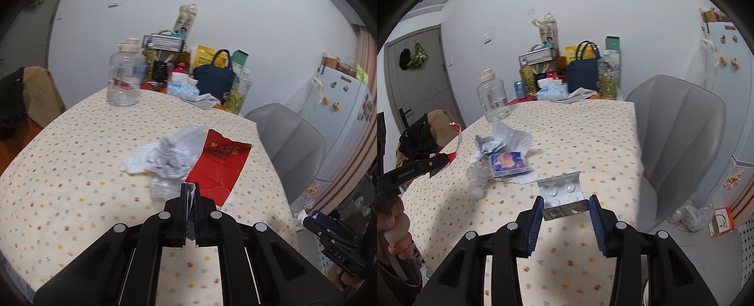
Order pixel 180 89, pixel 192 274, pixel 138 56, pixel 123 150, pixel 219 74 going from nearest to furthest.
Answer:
pixel 192 274
pixel 123 150
pixel 138 56
pixel 180 89
pixel 219 74

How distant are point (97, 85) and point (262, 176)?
4.317 feet

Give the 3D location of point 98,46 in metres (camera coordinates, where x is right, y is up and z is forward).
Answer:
(-0.726, 0.845, 0.764)

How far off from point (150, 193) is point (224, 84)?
0.636 m

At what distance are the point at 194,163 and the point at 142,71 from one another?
37.0 centimetres

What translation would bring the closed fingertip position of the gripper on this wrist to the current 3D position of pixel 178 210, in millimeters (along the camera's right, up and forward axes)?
(-6, -1, -50)

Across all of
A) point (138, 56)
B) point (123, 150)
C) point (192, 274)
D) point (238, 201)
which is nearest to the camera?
point (192, 274)

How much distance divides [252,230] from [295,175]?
24.46 inches

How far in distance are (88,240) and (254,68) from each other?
121.3 cm

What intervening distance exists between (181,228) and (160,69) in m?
0.898

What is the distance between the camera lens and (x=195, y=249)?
0.551ft

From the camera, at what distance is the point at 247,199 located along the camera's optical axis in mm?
267

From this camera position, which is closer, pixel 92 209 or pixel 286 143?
pixel 92 209

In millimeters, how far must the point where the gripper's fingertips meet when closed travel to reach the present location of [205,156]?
43

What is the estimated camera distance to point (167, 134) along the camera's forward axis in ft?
1.196

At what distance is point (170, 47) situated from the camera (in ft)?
2.360

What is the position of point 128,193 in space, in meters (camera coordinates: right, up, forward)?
(-0.095, -0.068, 0.210)

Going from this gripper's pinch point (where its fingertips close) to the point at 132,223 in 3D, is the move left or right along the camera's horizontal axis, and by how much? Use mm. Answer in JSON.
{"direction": "left", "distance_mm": 78}

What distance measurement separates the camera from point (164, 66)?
76.8 centimetres

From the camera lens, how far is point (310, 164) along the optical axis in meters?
0.446

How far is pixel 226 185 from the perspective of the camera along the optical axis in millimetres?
144

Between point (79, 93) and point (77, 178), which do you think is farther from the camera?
point (79, 93)

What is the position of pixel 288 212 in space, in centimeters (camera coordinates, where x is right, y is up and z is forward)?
(23.8, -14.6, 26.0)

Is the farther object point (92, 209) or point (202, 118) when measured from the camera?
point (202, 118)

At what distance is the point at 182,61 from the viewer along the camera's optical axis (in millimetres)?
821

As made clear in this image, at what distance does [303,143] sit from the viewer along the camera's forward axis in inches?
20.34

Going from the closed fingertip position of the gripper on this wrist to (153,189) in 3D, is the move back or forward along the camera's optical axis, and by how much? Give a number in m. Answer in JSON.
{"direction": "forward", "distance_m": 0.066}
